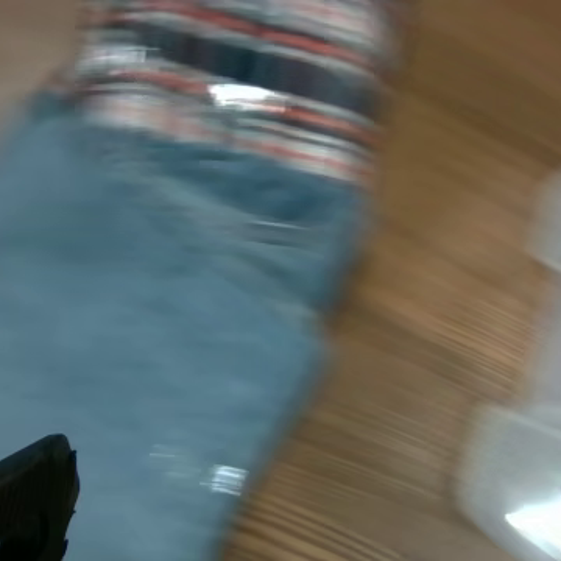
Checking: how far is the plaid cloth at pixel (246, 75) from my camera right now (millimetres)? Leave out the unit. 299
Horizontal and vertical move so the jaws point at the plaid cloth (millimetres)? left by 47 and up by 50
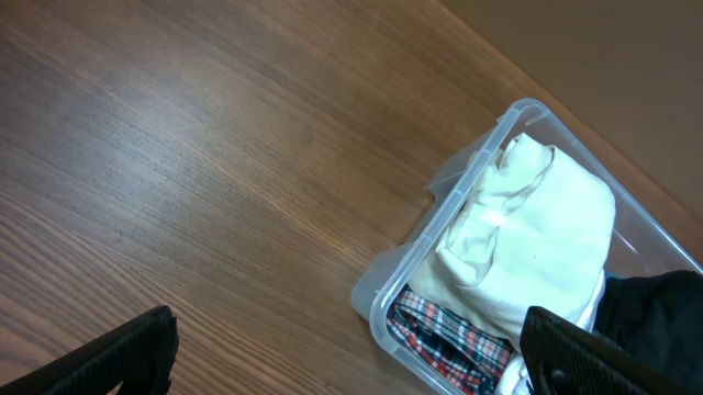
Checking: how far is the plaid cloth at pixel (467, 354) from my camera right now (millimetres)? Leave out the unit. 349
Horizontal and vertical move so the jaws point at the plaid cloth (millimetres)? right by 113 and down by 220
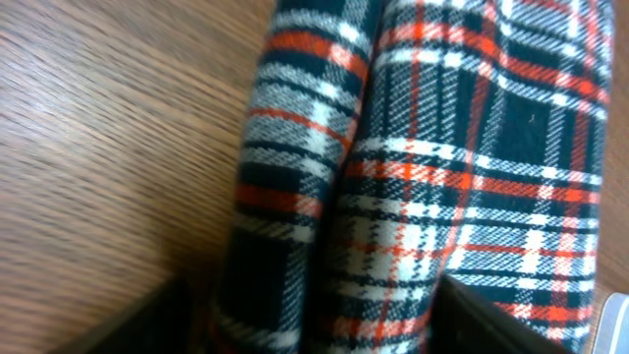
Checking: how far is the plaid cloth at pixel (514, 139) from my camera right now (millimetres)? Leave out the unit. 112
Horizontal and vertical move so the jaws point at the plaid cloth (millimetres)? right by 71 and up by 35
